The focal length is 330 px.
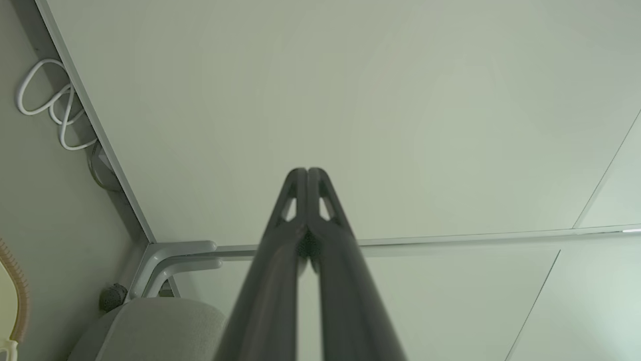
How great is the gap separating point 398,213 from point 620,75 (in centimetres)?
54.6

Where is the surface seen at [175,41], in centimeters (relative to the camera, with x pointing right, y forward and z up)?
(-26.3, 55.9, 25.1)

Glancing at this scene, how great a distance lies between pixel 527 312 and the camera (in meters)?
1.121

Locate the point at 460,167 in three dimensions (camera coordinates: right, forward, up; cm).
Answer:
(32.6, 76.3, 3.3)

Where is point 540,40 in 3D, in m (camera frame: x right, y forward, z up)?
(0.408, 0.580, 0.259)

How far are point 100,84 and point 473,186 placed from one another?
85.1 cm

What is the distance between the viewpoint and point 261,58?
58.5 cm

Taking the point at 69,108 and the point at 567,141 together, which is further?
the point at 567,141

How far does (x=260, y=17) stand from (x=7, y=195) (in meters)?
0.530

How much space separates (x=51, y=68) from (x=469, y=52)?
826mm

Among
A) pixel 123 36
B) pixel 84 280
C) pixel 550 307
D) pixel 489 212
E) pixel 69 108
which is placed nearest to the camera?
pixel 123 36

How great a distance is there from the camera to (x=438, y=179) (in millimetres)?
782

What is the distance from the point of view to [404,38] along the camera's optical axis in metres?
0.573

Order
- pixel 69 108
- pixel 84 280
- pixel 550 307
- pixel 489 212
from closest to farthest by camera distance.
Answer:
1. pixel 69 108
2. pixel 84 280
3. pixel 489 212
4. pixel 550 307

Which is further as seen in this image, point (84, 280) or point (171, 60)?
point (84, 280)

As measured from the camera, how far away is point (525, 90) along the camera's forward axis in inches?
25.32

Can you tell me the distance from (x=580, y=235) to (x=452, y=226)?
1.187 ft

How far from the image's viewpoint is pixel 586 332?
1.211 m

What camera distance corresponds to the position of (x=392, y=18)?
1.804 ft

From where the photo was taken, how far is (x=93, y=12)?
52.1 cm

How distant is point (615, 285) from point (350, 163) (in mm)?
979

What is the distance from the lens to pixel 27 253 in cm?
57.0

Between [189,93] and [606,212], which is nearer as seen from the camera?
[189,93]
